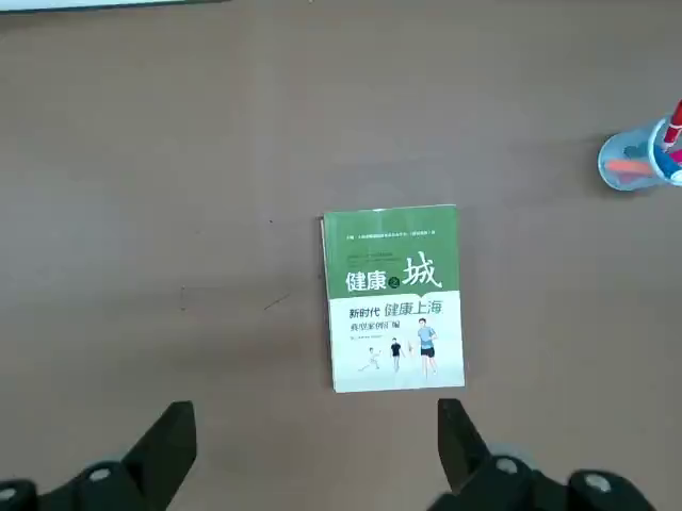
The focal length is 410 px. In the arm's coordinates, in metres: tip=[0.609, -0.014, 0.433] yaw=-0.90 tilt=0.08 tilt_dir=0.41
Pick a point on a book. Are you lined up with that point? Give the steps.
Book: pixel (391, 260)
Where the gripper would land: (331, 288)
Error right in the picture ≈ 0.079 m
Error up in the picture ≈ 0.034 m
Picture right, in the arm's axes = (cos(yaw), sin(yaw)) = (cos(-0.90), sin(-0.90)) = (0.622, -0.783)
Picture up, in the arm's axes = (-sin(yaw), cos(yaw)) = (0.783, 0.622)
Move = error right × picture right + error up × picture up = 0.079 × (0.622, -0.783) + 0.034 × (0.783, 0.622) = (0.076, -0.041) m
New position = tip + move = (0.609, -0.014) + (0.076, -0.041) = (0.685, -0.055) m
Distance to move = √(0.076² + (-0.041)²) = 0.086 m
Lined up (within 0.02 m)? 0.086 ≥ 0.02, so no
